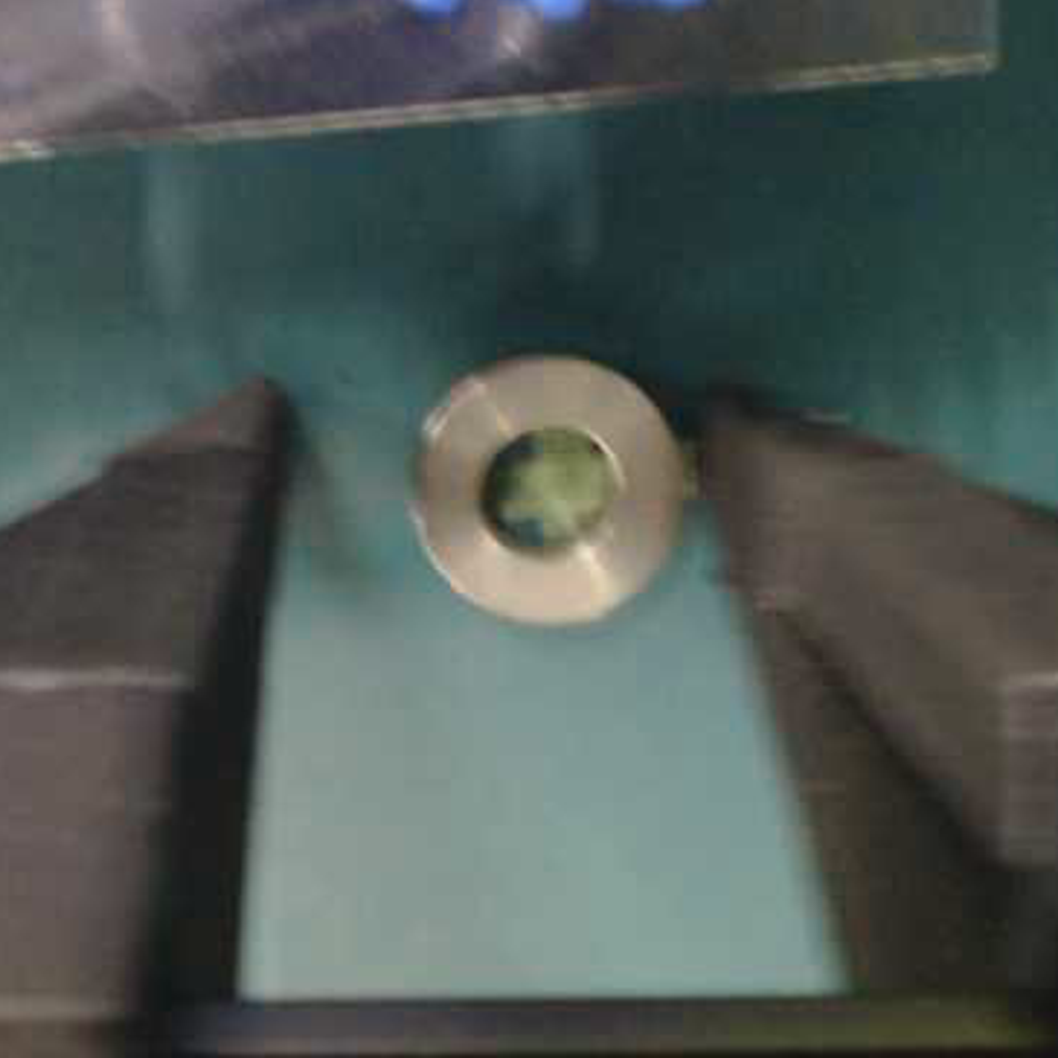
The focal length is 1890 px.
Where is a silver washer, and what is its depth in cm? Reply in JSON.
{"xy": [553, 492], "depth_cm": 16.9}
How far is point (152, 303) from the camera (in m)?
0.17
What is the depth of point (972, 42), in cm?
15.5
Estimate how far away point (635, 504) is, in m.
0.17
